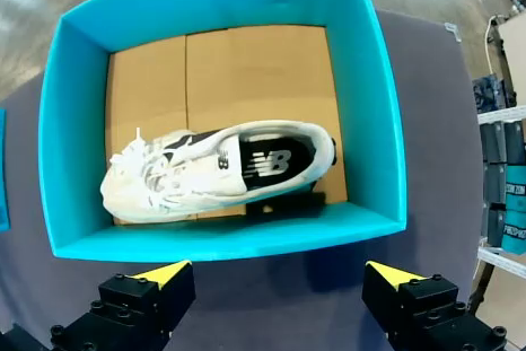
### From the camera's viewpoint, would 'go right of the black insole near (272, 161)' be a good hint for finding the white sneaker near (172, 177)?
no

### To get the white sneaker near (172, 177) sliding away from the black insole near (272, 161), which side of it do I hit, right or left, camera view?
right

